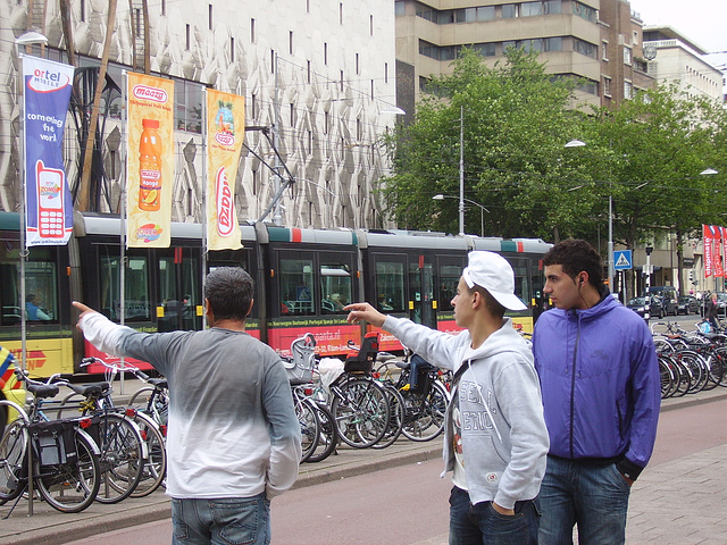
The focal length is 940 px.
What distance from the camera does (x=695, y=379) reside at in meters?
15.9

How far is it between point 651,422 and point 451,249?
70.9 ft

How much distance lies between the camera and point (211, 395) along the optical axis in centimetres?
352

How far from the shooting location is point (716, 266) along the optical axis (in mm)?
28812

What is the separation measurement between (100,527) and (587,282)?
14.4 ft

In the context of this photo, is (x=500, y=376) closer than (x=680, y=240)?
Yes

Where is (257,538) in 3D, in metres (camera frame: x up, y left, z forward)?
(-0.99, 0.39, 3.47)

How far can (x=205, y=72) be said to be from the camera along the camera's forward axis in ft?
129

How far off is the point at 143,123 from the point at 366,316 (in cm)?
1345

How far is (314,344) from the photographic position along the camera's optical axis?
9.83m

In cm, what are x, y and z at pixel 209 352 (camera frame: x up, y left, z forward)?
(-30, 59, 356)

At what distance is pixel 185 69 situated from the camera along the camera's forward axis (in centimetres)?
3847

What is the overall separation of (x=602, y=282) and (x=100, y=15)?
33.6 metres

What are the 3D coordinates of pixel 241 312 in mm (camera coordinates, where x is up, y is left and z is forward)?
(-158, 480, 3680)

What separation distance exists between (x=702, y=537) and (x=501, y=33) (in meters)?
68.5

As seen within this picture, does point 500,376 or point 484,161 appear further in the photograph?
point 484,161

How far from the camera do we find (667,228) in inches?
2415

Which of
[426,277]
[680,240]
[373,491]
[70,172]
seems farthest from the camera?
[680,240]

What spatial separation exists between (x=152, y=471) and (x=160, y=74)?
31.8 metres

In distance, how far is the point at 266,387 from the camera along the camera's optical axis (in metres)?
3.54

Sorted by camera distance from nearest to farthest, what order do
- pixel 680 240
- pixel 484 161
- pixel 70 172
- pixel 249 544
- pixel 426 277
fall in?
pixel 249 544
pixel 426 277
pixel 70 172
pixel 484 161
pixel 680 240

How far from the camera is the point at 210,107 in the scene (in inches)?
714

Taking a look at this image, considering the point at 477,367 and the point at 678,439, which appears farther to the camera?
the point at 678,439
